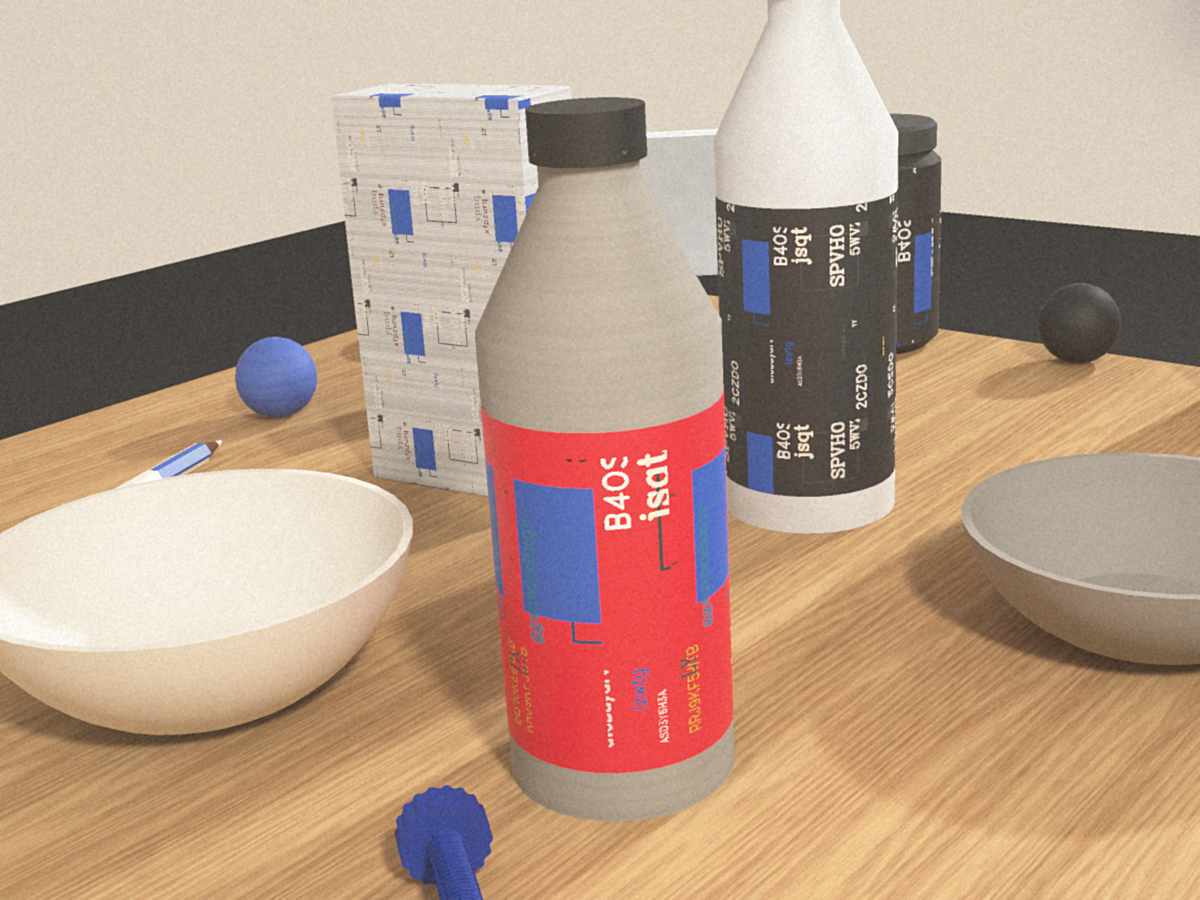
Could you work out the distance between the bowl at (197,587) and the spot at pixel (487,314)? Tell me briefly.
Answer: 20.4 cm
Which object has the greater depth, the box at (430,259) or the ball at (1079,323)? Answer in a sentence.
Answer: The farther one is the ball.
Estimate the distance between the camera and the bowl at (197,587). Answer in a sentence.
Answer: The bowl at (197,587) sits about 54.5 cm away.
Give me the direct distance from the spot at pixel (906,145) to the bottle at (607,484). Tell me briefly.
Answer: 44.5 cm or so.
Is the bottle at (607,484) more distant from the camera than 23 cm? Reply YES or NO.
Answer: YES
